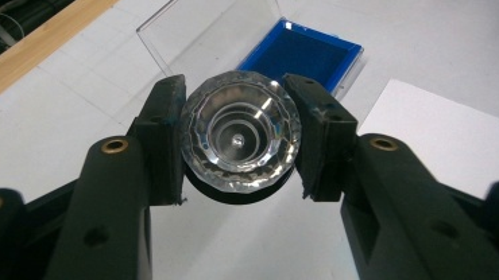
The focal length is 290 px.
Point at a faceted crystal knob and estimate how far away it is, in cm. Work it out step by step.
Pixel: (240, 125)
Endpoints: (240, 72), (240, 193)
Size in the image = 193 - 72 = 121 px
Real size ≈ 3.8 cm
Distance from the camera = focal length * real size / size in the image = 290 * 3.8 / 121 = 9.1 cm
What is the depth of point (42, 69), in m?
0.335
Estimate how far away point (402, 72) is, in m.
0.259
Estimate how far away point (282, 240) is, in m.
0.199
